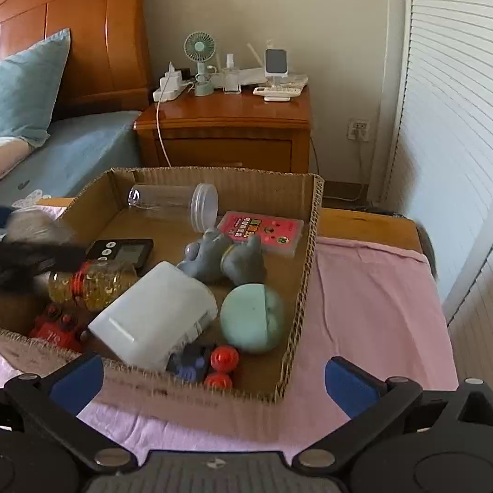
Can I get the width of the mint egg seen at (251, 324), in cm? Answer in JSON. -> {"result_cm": 4.8}
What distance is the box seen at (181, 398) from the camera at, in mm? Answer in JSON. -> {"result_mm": 194}
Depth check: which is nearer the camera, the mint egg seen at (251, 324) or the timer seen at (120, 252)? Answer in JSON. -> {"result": "mint egg"}
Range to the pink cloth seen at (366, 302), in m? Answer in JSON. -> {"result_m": 0.303}
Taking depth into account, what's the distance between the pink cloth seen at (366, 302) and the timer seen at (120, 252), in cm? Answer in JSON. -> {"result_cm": 25.0}
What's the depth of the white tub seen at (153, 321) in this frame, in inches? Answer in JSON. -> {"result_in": 9.6}
